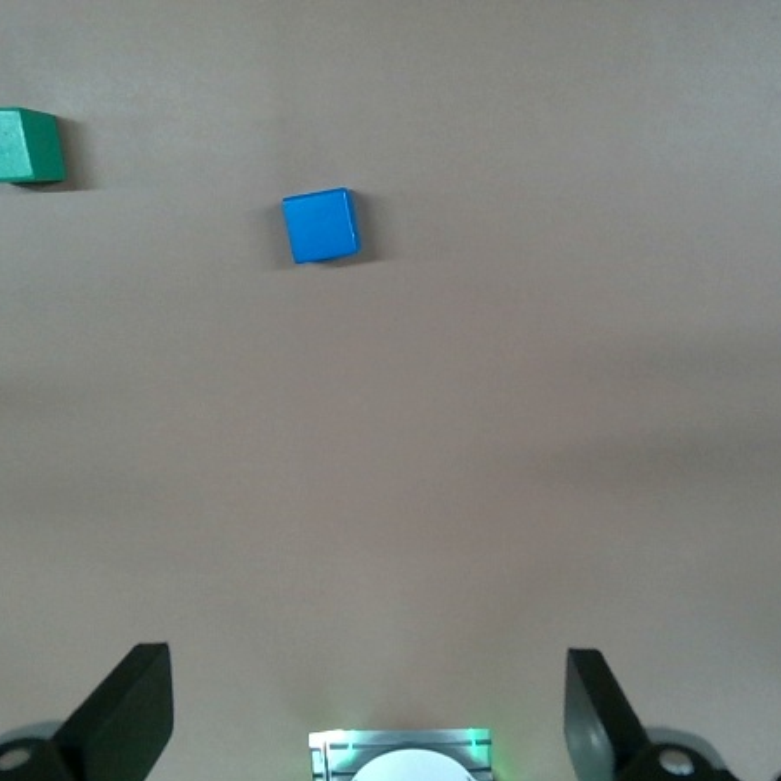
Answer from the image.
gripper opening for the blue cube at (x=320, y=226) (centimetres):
6
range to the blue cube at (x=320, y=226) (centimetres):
52
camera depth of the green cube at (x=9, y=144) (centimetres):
49
